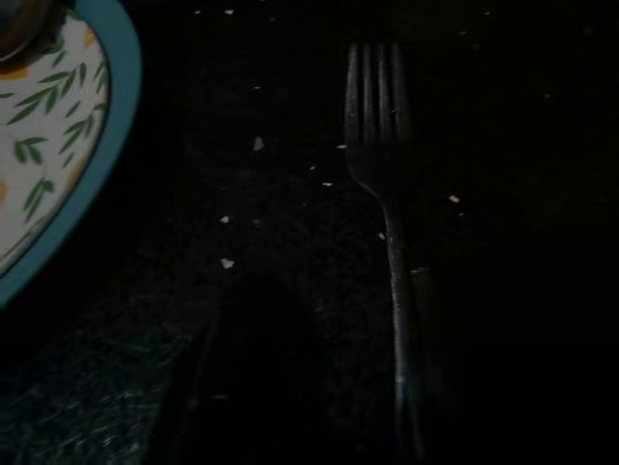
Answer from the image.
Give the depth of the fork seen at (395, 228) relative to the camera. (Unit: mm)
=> 110 mm
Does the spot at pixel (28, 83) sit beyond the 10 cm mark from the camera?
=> Yep
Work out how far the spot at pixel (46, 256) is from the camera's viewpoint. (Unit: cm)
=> 10.0 cm
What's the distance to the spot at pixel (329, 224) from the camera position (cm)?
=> 11.4 cm
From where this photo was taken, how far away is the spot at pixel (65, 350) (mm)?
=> 106 mm
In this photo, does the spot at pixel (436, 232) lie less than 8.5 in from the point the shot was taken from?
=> Yep
